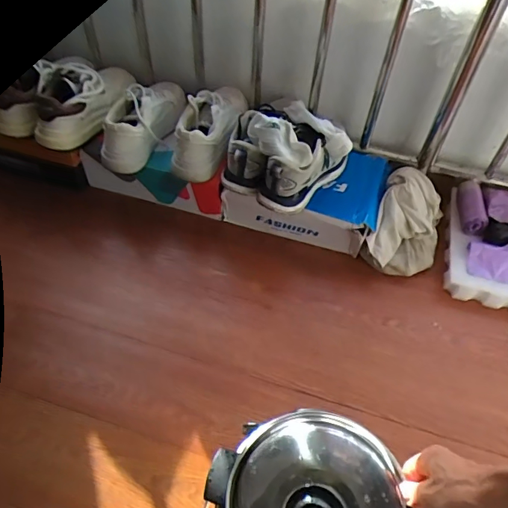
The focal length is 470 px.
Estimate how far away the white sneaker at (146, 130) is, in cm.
98.5
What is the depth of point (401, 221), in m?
0.915
